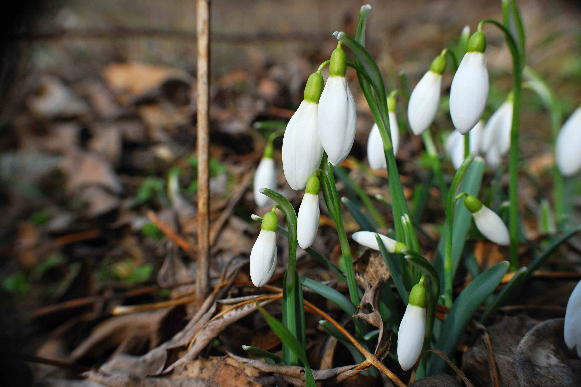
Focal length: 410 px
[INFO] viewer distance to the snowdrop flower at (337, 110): 9.3 centimetres
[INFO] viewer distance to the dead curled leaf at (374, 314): 10.5 centimetres
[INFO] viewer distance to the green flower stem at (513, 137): 13.4 centimetres
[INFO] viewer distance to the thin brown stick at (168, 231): 18.8 centimetres
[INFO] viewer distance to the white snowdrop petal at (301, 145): 9.6 centimetres
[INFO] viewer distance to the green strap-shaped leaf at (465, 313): 10.9 centimetres
